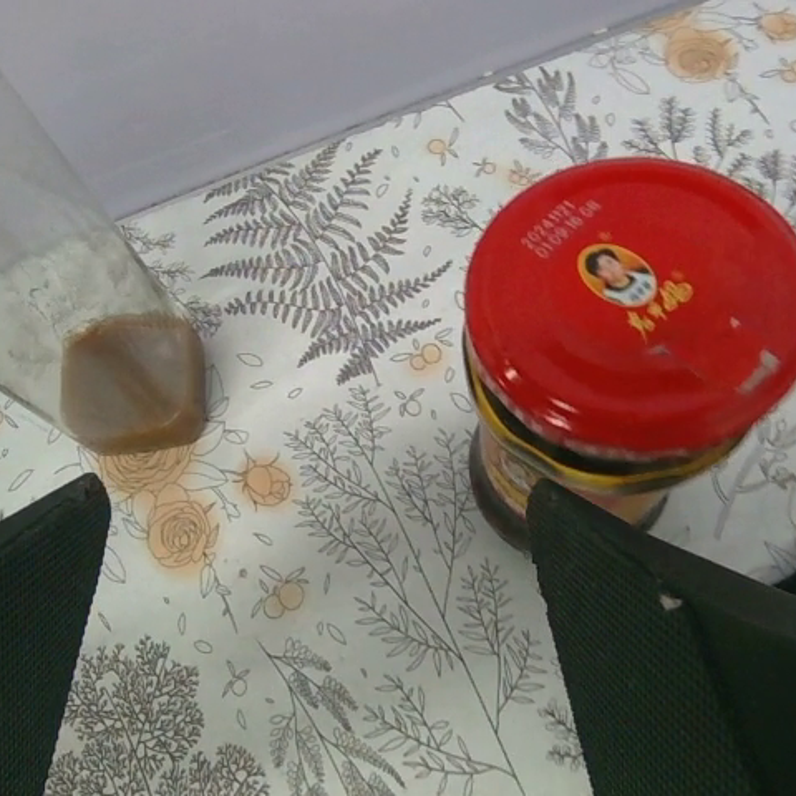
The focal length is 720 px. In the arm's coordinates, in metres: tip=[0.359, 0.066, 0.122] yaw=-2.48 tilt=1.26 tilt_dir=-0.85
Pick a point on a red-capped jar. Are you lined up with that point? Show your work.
Red-capped jar: pixel (640, 291)
Spot straight below the gripper: (388, 578)
Error right in the image ≈ 0.065 m
Error up in the image ≈ 0.033 m
Image right, in the arm's axes = (cos(yaw), sin(yaw)) = (cos(-2.48), sin(-2.48)) = (-0.789, -0.614)
Image up, in the arm's axes = (-sin(yaw), cos(yaw)) = (0.614, -0.789)
Move = error right * image right + error up * image up = 0.065 * (-0.789, -0.614) + 0.033 * (0.614, -0.789) = (-0.031, -0.066) m
Goal = tip + move = (0.359, 0.066) + (-0.031, -0.066) = (0.328, 0.000) m
Length of the move = sqrt((-0.031)^2 + (-0.066)^2) = 0.073 m
Lined up (within 0.02 m)? 0.073 >= 0.02, so no
